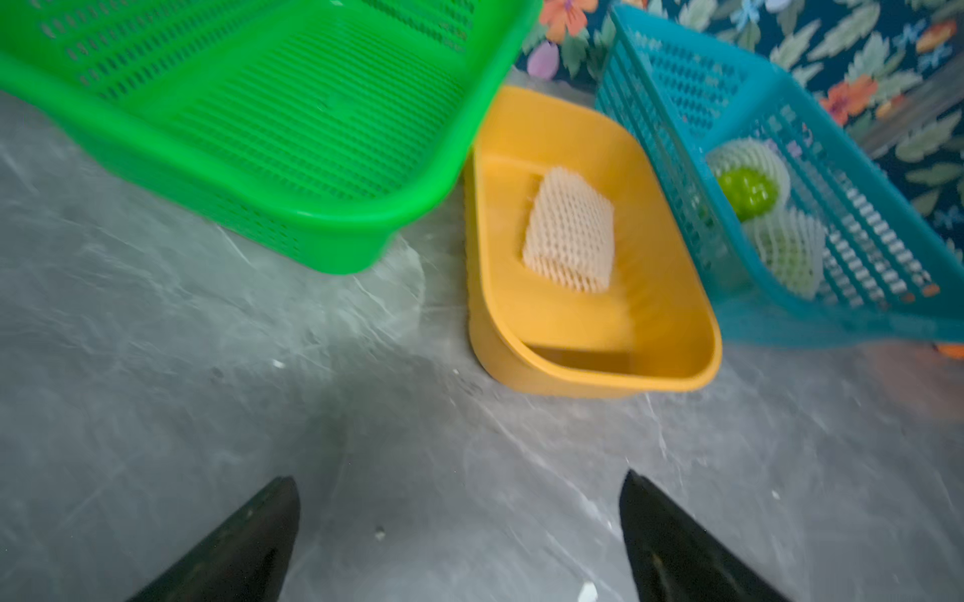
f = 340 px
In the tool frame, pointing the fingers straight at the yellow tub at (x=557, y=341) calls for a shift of 3 inches right and 2 inches down.
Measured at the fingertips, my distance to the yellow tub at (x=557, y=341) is 7 inches.
